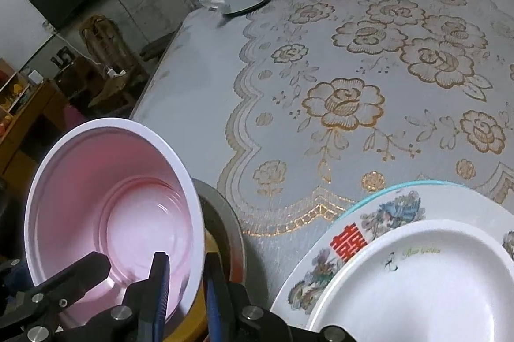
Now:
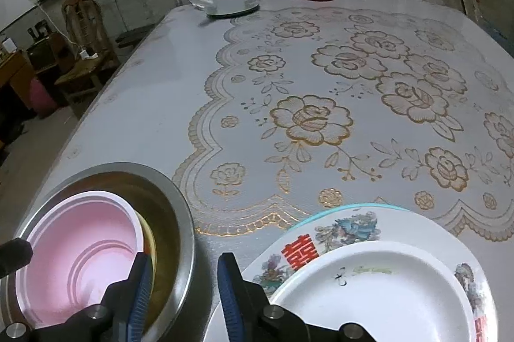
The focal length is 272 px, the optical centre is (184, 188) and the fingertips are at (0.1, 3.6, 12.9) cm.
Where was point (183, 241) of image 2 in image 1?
[232, 247]
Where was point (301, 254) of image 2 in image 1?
[349, 244]
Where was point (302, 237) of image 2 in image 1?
[348, 227]
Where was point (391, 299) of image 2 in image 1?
[442, 279]
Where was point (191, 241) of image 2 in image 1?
[240, 245]
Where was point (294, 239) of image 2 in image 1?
[341, 230]
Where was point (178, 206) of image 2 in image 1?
[222, 215]
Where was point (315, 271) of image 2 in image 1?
[364, 260]
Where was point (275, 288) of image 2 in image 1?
[328, 282]
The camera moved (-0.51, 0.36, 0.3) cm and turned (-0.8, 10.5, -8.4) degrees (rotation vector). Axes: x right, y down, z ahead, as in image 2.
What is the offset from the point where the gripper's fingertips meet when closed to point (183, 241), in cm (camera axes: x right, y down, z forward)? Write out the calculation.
Same point in image 1: (232, 247)
Lens distortion: too large to triangulate
Estimated depth ~ 16.1 cm
Right of the camera = (x - centre x) * depth / focal length = (183 - 184) * 16.1 / 272 = -0.1 cm
Down from the camera = (y - centre y) * depth / focal length = (241 - 188) * 16.1 / 272 = 3.1 cm
Offset = (right, down, depth) - fingertips = (-0.1, 3.1, 16.1) - (0.1, 3.6, 12.9) = (-0.2, -0.5, 3.2) cm
Between the fingers? no
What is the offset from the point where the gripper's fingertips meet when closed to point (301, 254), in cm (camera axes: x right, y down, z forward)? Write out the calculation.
Same point in image 1: (349, 244)
Lens distortion: too large to triangulate
Estimated depth ~ 15.0 cm
Right of the camera ~ 7.0 cm
Down from the camera ~ 4.0 cm
Offset = (right, down, depth) - fingertips = (7.0, 4.0, 15.0) - (0.1, 3.6, 12.9) = (6.9, 0.4, 2.1) cm
Between the fingers? no
